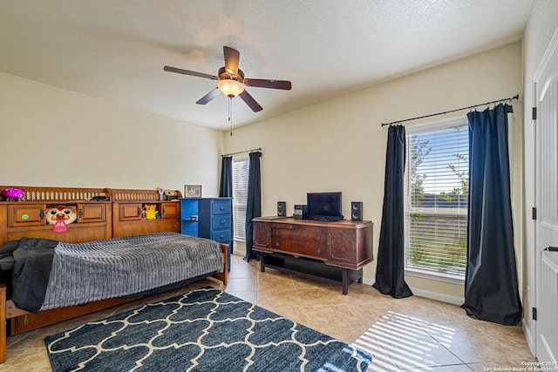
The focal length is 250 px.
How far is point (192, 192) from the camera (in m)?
5.121
